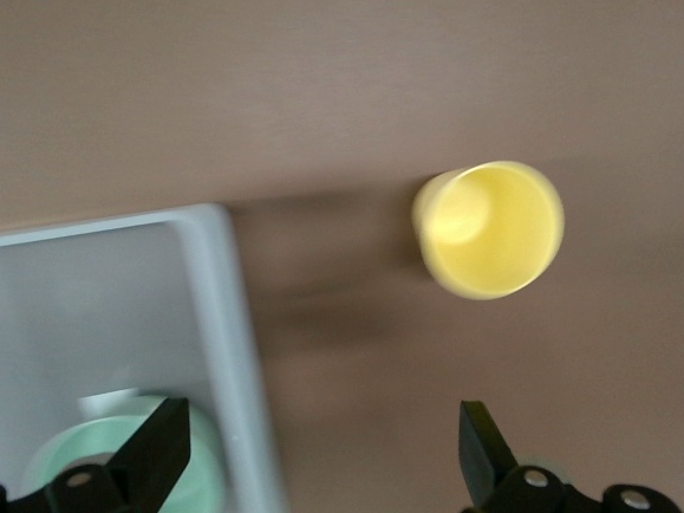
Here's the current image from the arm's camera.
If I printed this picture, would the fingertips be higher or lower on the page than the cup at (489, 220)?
lower
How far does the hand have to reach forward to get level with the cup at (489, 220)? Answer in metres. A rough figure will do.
0.18 metres
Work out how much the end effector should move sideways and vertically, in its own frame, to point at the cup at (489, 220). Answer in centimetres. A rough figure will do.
11 centimetres to the right and 6 centimetres up
